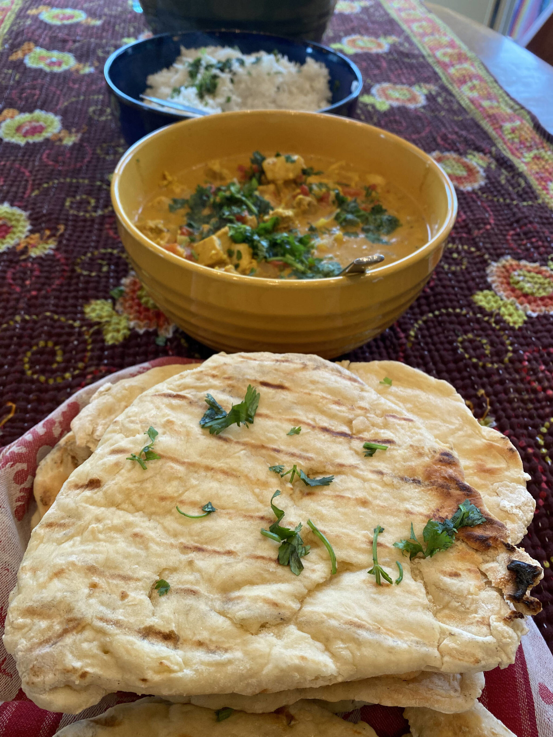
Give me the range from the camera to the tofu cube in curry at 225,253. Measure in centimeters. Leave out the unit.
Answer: 51.0
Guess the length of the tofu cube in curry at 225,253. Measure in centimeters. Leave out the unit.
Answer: 4.5
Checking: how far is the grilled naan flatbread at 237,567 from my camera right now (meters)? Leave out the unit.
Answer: 0.357
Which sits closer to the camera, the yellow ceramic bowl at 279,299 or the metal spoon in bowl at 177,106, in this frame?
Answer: yellow ceramic bowl
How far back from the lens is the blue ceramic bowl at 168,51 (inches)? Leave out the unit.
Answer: 29.7
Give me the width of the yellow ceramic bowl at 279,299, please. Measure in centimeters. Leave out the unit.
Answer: 21.1
